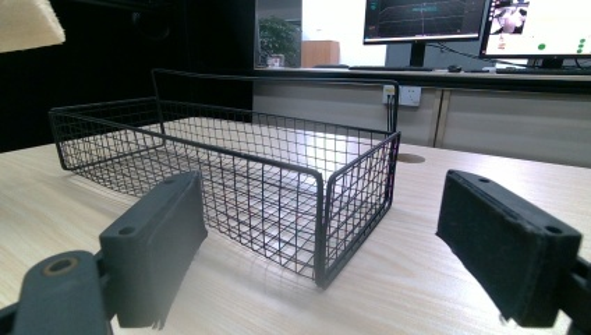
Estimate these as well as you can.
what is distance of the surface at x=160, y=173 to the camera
42.6 cm

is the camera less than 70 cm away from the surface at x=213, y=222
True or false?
True

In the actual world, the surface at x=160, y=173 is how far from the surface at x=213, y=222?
17.0 cm

